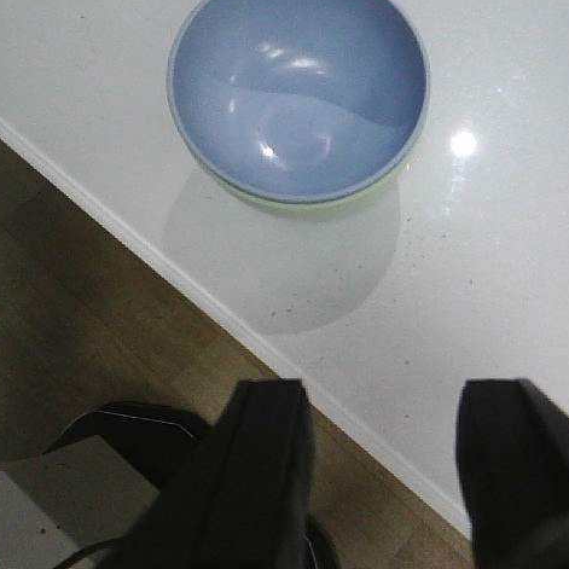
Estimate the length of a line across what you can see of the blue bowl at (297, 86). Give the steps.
Real span: about 13.4 cm
Edges: (168, 96), (427, 96)
Span in the image = 427 - 168 = 259 px
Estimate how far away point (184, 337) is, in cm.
112.6
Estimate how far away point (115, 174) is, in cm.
37.3
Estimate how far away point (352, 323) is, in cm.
34.2
